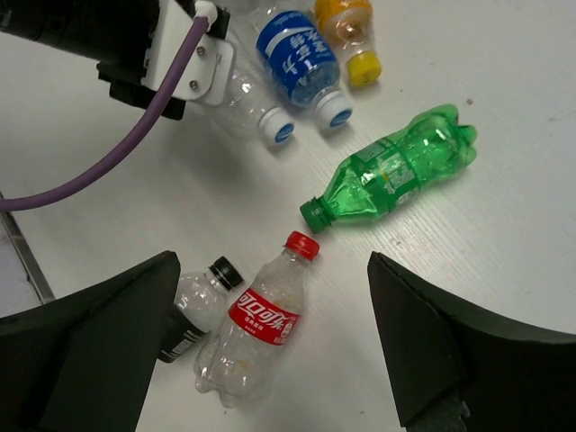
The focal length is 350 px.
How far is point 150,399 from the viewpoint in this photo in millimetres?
358

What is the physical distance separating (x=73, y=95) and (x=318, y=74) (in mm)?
334

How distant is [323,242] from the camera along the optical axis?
35.2cm

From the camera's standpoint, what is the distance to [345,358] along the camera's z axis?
327mm

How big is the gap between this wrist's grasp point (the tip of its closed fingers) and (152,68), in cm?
13.7

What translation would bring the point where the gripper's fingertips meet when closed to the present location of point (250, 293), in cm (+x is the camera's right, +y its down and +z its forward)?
(-2.5, 4.4, 14.7)

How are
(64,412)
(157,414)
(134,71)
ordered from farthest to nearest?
1. (157,414)
2. (134,71)
3. (64,412)

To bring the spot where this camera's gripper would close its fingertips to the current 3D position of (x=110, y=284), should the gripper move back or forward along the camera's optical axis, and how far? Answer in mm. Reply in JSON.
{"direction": "back", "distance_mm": 46}

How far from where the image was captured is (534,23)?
1.141ft

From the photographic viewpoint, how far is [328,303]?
340 millimetres

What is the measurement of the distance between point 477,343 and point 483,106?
347 mm

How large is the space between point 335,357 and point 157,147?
1.000 feet

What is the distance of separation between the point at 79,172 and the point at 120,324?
402 mm

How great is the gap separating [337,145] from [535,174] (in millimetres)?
187

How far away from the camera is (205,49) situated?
0.664ft

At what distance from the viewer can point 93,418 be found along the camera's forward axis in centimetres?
8.7

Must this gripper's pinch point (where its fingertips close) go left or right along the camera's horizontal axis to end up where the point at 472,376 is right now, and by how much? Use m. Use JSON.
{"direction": "right", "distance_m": 0.042}

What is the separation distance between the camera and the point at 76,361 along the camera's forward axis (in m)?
0.079

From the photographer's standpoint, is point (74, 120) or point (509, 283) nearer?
point (509, 283)

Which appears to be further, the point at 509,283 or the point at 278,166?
the point at 278,166

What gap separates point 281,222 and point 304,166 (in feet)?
0.212

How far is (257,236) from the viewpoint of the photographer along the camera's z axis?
0.367m

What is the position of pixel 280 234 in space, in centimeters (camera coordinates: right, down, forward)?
(-0.8, 1.3, 36.3)

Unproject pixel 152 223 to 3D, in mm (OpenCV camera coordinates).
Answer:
(-153, 2, 396)

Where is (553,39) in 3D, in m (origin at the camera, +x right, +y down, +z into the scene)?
(0.260, -0.178, 0.341)

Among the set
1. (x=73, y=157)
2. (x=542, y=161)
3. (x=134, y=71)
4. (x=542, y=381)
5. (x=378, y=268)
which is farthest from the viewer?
(x=73, y=157)

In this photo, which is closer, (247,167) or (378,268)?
(378,268)
